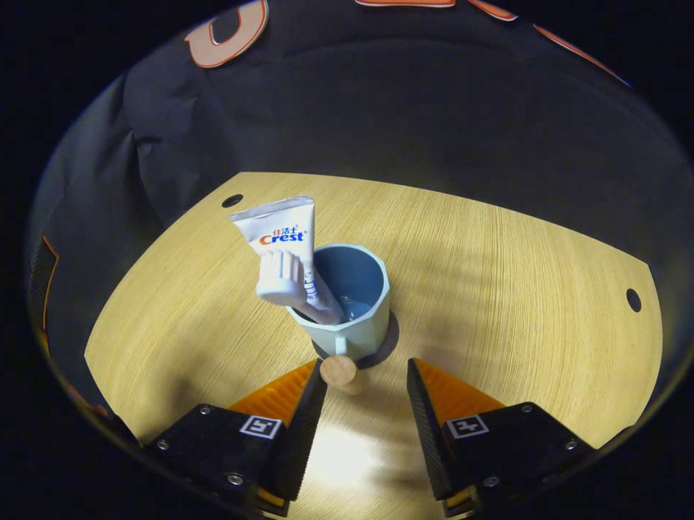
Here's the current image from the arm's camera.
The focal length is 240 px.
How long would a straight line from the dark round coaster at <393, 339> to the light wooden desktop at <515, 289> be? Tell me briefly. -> Estimated: 189 mm.
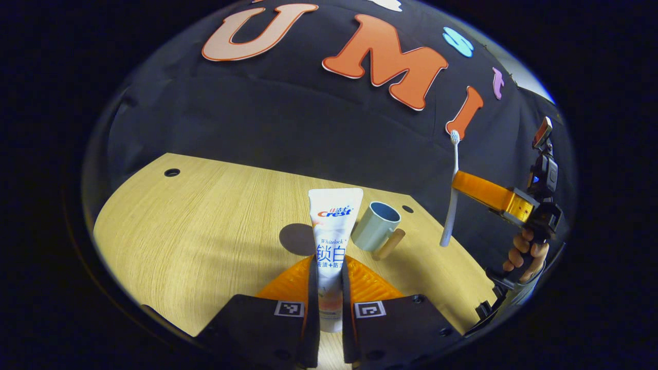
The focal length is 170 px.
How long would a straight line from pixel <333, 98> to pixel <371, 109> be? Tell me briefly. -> Estimated: 126 mm.
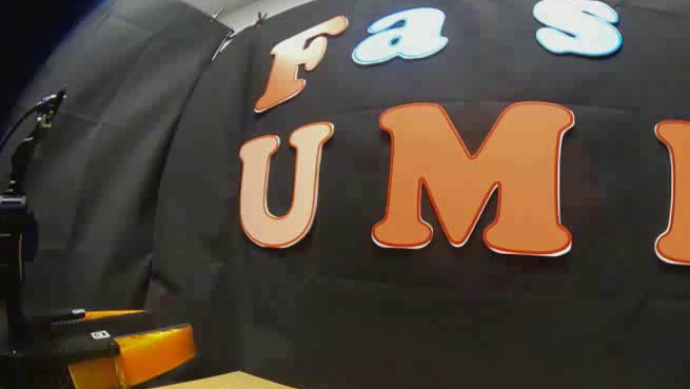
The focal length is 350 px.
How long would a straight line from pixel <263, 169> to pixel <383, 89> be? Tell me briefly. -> Estimated: 335 mm.
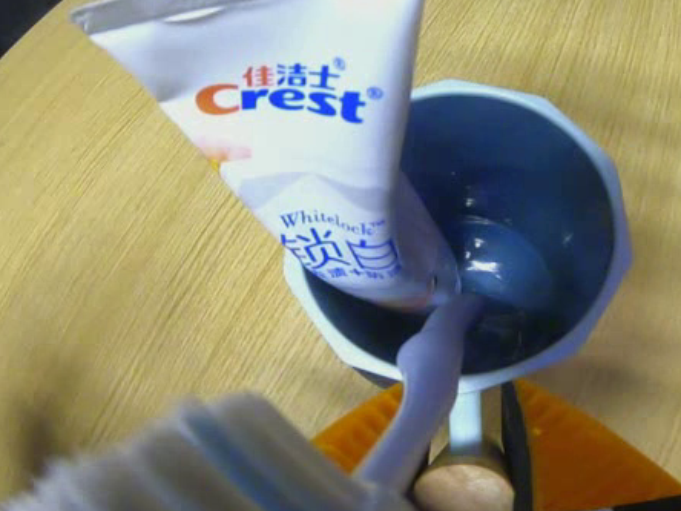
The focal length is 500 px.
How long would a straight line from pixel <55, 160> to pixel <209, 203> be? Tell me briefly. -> Estimated: 157 mm.
